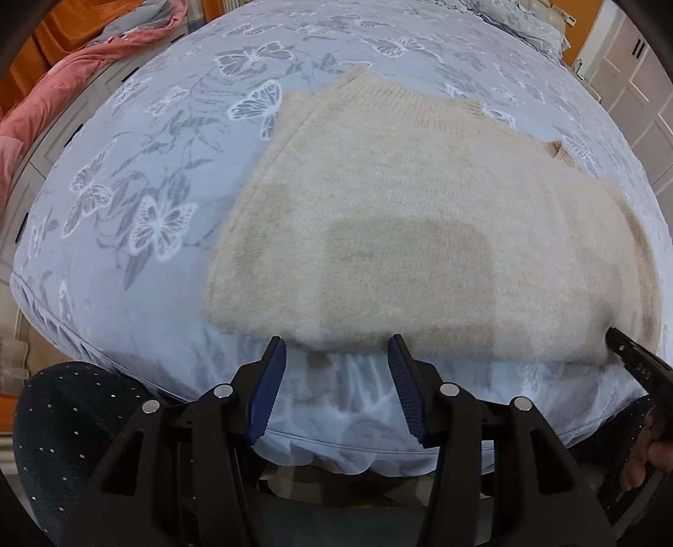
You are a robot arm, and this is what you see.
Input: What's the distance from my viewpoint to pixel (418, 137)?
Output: It's roughly 19.0cm from the lens.
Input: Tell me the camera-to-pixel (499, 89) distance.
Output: Roughly 29.3cm.
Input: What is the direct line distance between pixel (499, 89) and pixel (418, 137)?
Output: Close to 31.1cm.
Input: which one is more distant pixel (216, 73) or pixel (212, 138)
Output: That would be pixel (216, 73).
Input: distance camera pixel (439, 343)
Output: Close to 13.4cm.
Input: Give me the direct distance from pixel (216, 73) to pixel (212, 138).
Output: Approximately 16.8cm.
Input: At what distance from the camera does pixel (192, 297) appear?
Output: Close to 15.7cm.
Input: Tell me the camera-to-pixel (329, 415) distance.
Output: Somewhere near 14.3cm.
